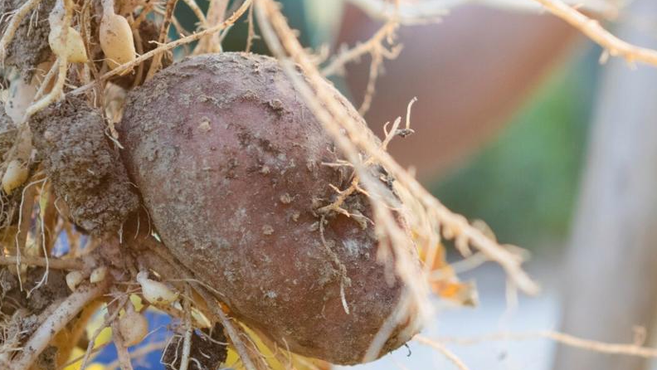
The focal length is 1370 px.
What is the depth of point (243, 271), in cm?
30.7
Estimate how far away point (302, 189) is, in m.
0.311
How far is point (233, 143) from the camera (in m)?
0.306
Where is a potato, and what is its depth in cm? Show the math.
Location: (261, 206)
Edges: (159, 72), (376, 352)
Apparent span = √((376 − 159)² + (352 − 72)²) = 354 px
True span ≈ 8.0 cm
Depth = focal length × true span ÷ apparent span = 1370 × 8.0 ÷ 354 = 31.0 cm
